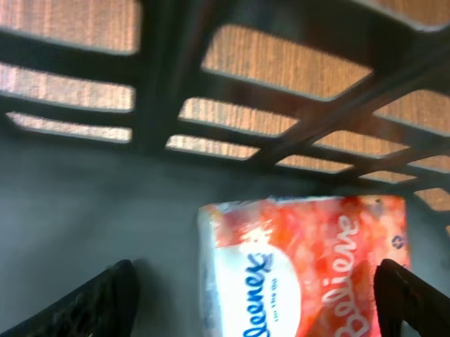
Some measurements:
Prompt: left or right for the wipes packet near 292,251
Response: Hmm, right.

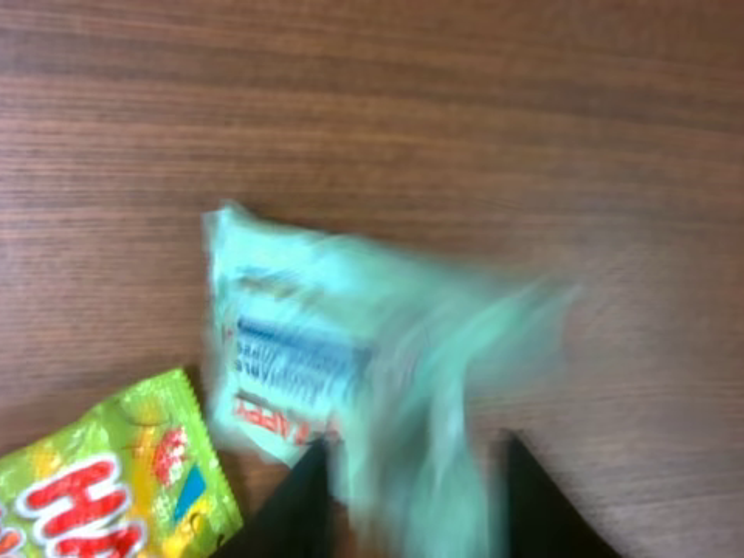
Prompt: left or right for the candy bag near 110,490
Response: Hmm, left.

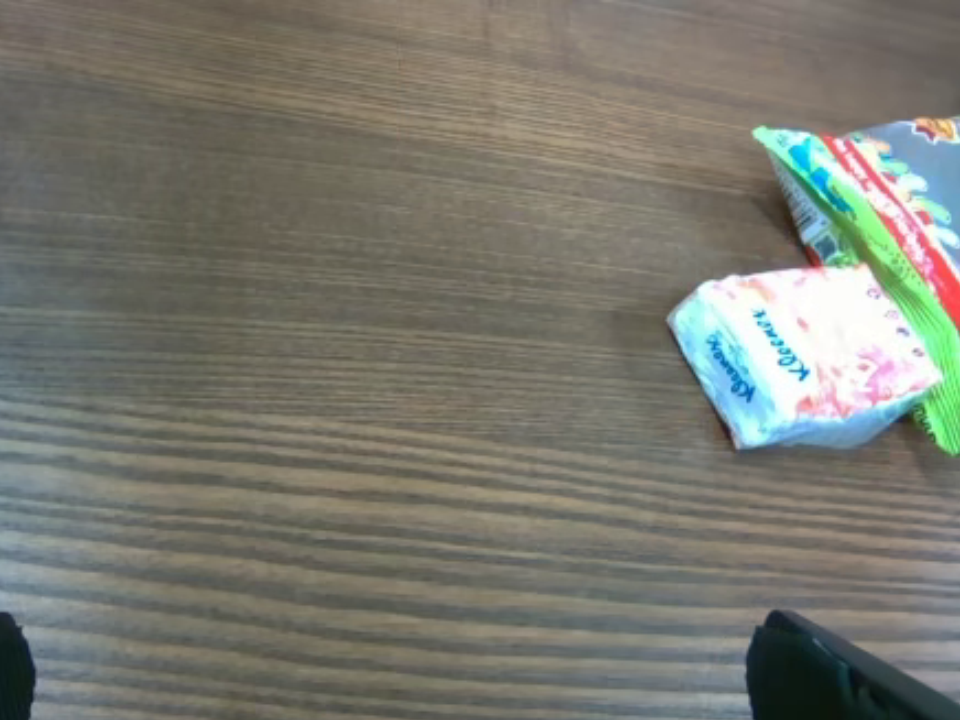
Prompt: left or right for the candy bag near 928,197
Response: Hmm, right.

